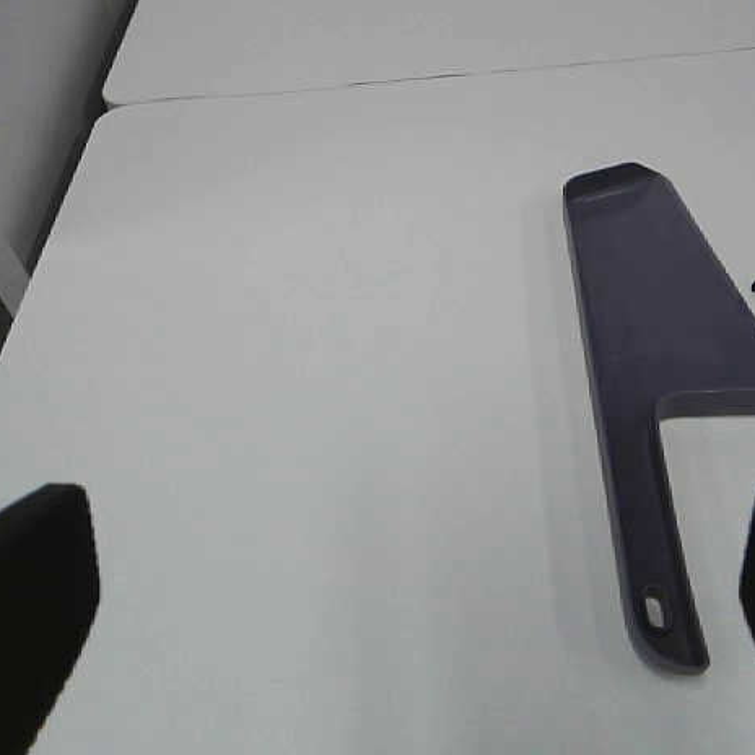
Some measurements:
Do you have the dustpan in sight? Answer yes or no.
yes
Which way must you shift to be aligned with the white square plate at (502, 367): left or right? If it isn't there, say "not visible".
not visible
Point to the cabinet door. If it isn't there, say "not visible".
not visible
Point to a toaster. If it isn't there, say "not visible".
not visible
